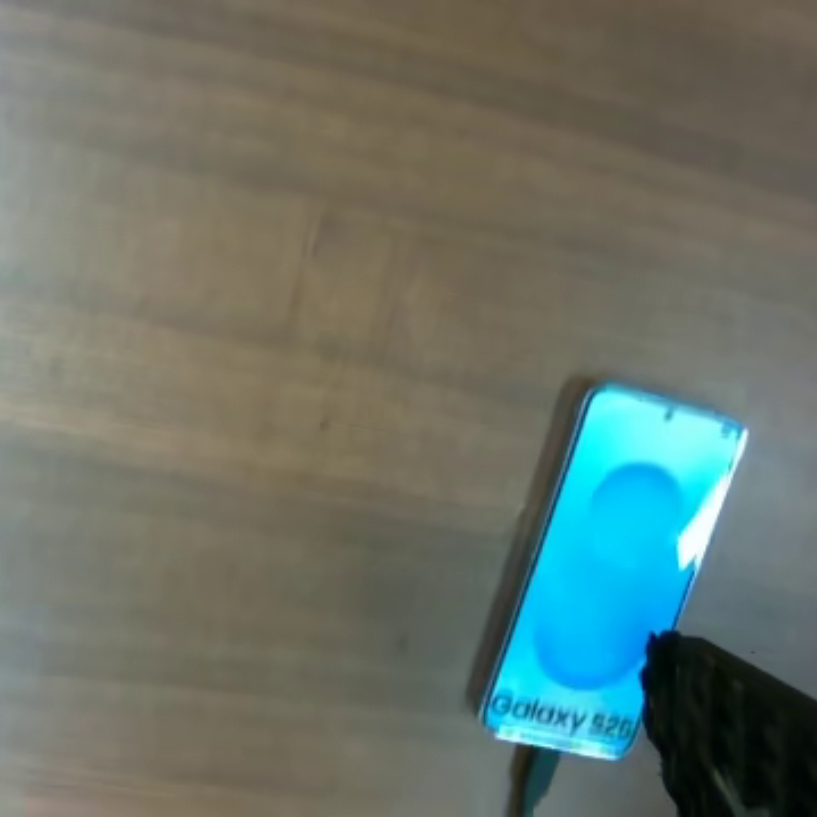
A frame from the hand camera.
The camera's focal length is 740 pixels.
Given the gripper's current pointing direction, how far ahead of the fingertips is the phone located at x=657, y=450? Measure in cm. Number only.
17.9
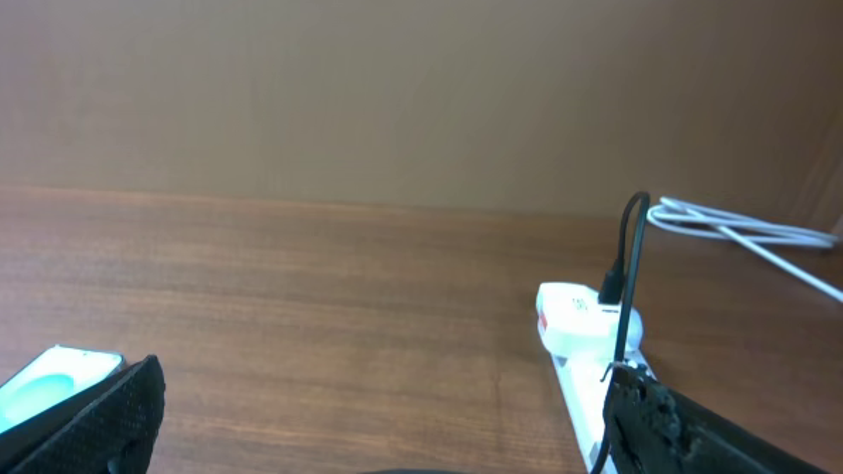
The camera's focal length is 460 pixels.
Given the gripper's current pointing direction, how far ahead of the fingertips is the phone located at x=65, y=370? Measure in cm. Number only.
18.5
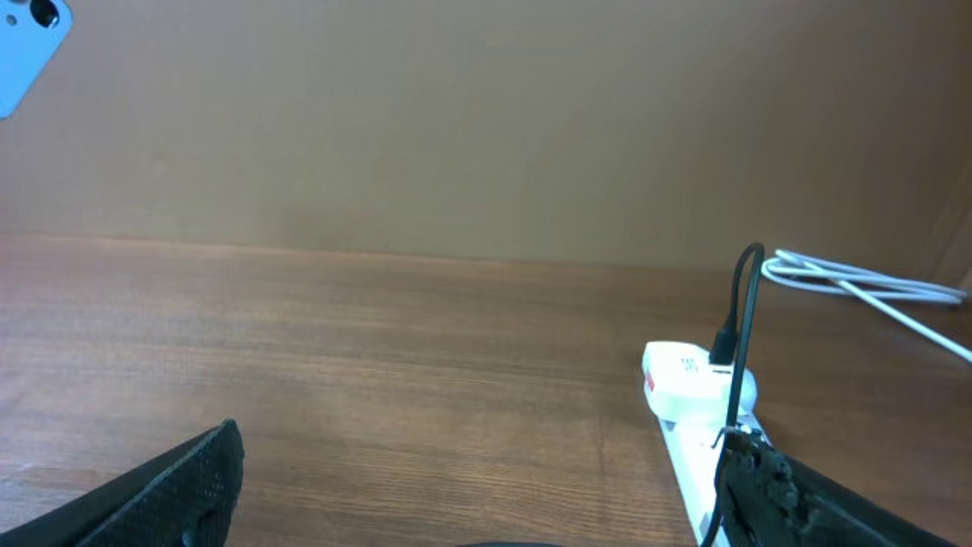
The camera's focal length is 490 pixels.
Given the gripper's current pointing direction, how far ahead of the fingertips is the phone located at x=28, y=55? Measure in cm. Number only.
17.4
